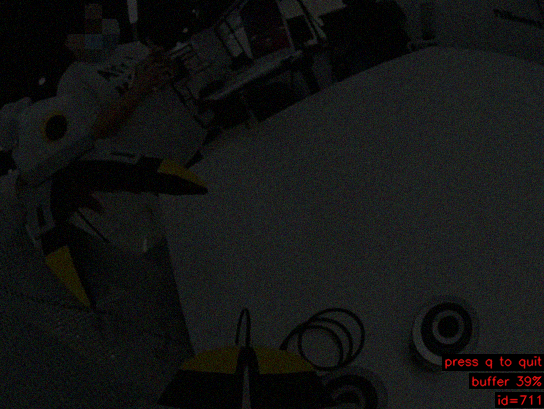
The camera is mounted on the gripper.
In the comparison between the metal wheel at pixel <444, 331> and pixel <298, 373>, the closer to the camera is pixel <298, 373>.
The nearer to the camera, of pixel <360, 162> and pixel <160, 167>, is pixel <160, 167>.
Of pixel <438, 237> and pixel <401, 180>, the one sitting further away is pixel <401, 180>.
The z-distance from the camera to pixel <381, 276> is 0.159 m.
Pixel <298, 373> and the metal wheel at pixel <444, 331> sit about 0.085 m from each other.
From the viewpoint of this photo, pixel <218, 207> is 0.321 m away.
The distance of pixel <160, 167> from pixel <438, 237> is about 0.234 m.
